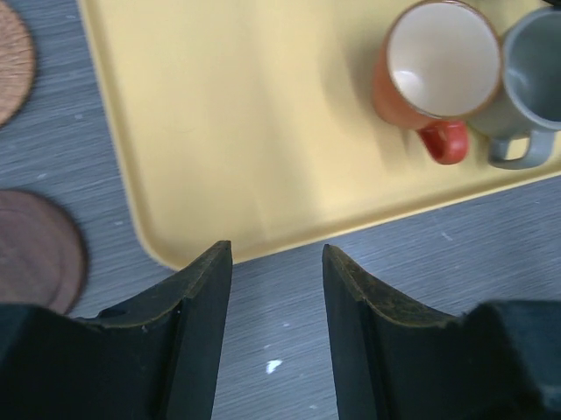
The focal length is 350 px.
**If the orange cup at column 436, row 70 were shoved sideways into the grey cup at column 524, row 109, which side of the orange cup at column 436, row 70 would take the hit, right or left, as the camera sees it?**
right

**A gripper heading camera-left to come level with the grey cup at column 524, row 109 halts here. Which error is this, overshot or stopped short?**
overshot

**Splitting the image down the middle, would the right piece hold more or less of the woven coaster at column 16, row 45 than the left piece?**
less

